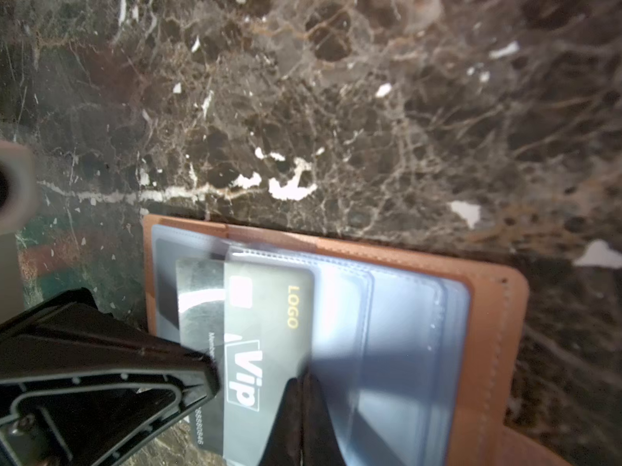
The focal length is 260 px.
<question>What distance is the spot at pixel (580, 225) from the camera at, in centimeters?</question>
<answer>6.3 cm</answer>
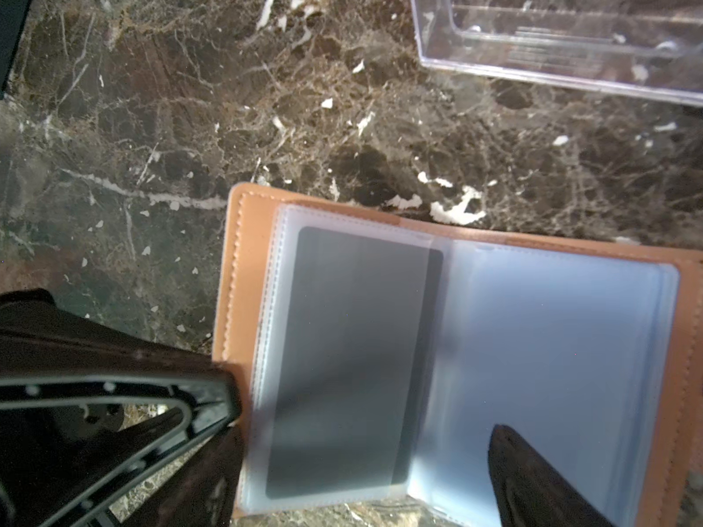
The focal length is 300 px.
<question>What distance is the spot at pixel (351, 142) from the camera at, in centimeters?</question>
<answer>13.8 cm</answer>
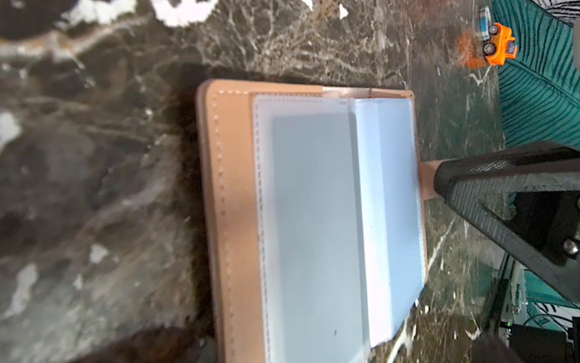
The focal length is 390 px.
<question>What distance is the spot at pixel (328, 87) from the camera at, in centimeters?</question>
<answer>15.5 cm</answer>
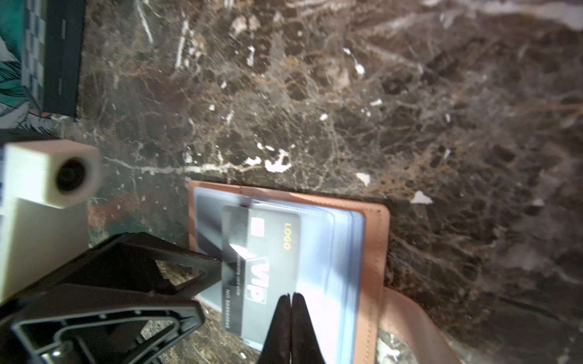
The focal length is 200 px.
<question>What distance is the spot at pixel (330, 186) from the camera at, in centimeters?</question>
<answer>12.2 cm</answer>
